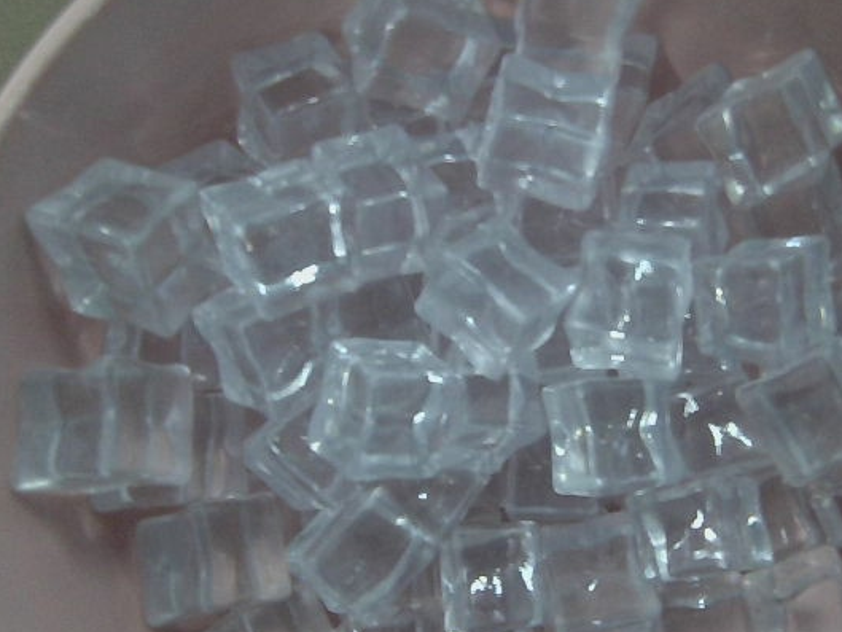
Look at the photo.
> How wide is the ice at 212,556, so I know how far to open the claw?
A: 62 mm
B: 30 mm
B: 30 mm
